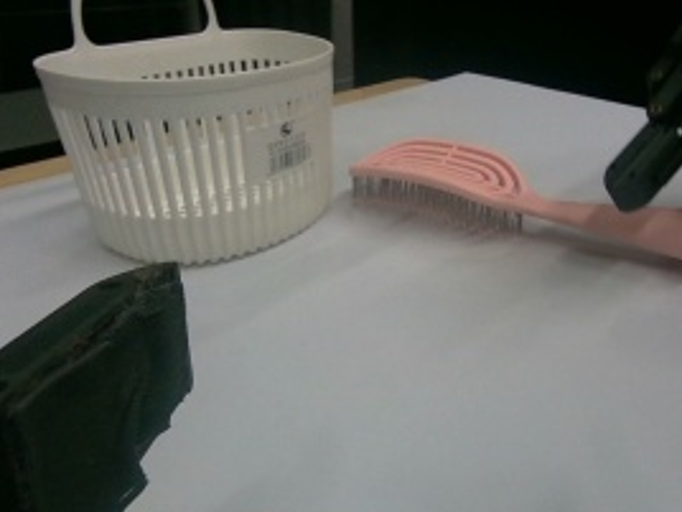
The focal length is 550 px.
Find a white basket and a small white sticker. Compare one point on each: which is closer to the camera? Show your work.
White basket: at (184, 151), depth ≈ 26.6 cm
Small white sticker: at (291, 151), depth ≈ 30.3 cm
Comparison: 26.6 < 30.3
Closer to the camera: white basket
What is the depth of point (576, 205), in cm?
32.5
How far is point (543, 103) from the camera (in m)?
0.625
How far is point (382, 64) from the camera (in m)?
1.517
